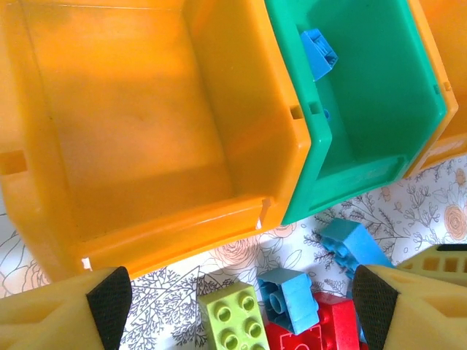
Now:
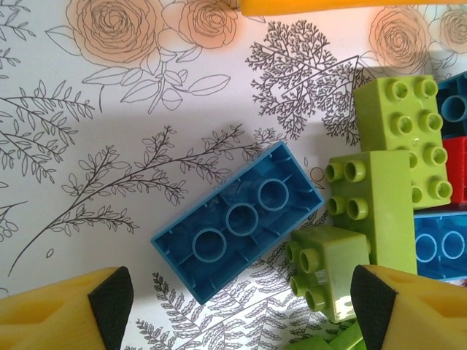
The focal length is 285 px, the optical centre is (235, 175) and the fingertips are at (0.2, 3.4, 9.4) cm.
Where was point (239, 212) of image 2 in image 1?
out of view
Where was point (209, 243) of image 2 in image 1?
out of view
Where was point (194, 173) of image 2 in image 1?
out of view
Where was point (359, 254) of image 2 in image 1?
out of view
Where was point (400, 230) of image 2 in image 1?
out of view
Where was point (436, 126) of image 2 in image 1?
[258, 333]
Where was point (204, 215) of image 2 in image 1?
out of view
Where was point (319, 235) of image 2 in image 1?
out of view
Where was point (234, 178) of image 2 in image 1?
out of view
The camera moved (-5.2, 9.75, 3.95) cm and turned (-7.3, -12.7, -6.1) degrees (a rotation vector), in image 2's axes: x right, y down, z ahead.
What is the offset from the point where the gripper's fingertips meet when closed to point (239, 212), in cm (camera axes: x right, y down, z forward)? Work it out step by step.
Same point in image 1: out of view, so can't triangulate
Estimated depth ≈ 11.9 cm
Right of the camera = (x - centre x) × depth / focal length = (239 - 235) × 11.9 / 285 = 0.2 cm
Down from the camera = (y - centre y) × depth / focal length = (212 - 175) × 11.9 / 285 = 1.5 cm
Offset = (right, down, depth) - fingertips = (0.2, 1.5, 11.9) - (0.2, 3.4, 9.4) = (0.0, -1.9, 2.5) cm
Would the fingertips close on that exact spot? no
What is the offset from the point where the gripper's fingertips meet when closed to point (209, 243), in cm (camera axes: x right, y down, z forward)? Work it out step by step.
Same point in image 1: out of view, so can't triangulate
Estimated depth ≈ 11.6 cm
Right of the camera = (x - centre x) × depth / focal length = (209 - 235) × 11.6 / 285 = -1.1 cm
Down from the camera = (y - centre y) × depth / focal length = (243 - 175) × 11.6 / 285 = 2.8 cm
Offset = (right, down, depth) - fingertips = (-1.1, 2.8, 11.6) - (0.2, 3.4, 9.4) = (-1.3, -0.6, 2.2) cm
Would the fingertips close on that exact spot? no
